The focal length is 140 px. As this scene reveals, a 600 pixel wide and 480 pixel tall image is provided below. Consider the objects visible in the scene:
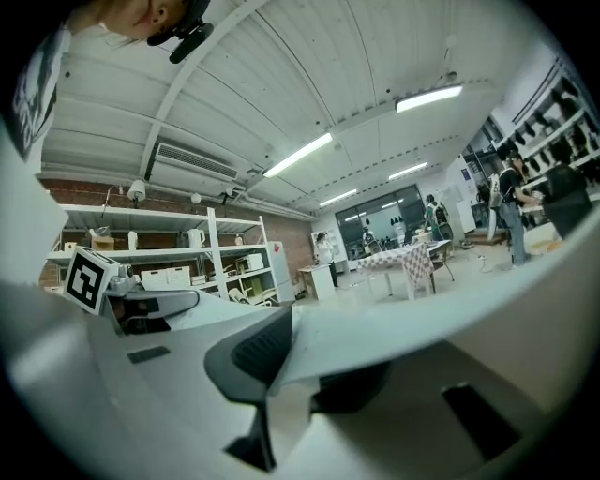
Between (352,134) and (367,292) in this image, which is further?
(367,292)

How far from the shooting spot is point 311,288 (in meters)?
3.496

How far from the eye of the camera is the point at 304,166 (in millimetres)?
2878

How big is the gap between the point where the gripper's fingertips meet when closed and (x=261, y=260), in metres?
2.354

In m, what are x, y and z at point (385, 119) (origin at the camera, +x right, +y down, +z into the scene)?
(1.501, -2.054, 1.805)

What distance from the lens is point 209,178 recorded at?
193.5cm

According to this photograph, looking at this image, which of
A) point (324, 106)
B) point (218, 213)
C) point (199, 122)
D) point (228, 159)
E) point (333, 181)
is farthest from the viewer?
point (333, 181)

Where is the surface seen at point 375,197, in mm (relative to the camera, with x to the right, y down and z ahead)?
(2781, -1464, 4721)

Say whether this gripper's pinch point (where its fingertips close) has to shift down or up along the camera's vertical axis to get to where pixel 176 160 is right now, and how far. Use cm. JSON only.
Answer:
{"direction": "up", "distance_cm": 106.4}

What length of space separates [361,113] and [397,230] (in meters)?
4.011

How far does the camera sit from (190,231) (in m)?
1.521

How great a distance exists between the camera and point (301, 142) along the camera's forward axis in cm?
213.5

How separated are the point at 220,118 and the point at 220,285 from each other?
210.2cm

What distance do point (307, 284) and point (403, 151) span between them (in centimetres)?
442.2

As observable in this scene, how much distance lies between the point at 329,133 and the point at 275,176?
5.443 ft

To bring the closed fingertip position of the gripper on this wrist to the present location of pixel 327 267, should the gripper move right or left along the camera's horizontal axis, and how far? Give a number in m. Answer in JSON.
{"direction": "right", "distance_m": 0.677}

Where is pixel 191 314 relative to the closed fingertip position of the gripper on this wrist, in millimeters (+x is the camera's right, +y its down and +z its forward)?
(-128, 44, 32)

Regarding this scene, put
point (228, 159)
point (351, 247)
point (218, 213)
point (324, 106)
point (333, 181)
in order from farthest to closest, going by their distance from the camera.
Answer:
point (351, 247) → point (333, 181) → point (218, 213) → point (228, 159) → point (324, 106)

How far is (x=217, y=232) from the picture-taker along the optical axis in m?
2.383

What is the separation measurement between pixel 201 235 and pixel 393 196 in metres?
5.603

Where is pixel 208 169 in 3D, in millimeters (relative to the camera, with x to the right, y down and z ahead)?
(-1343, -1004, 1756)

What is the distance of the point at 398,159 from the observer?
304.7 centimetres

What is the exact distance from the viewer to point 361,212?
4949 millimetres

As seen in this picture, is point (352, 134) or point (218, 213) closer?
point (352, 134)

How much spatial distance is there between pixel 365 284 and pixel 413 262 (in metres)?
2.033

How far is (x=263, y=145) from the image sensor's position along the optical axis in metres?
2.019
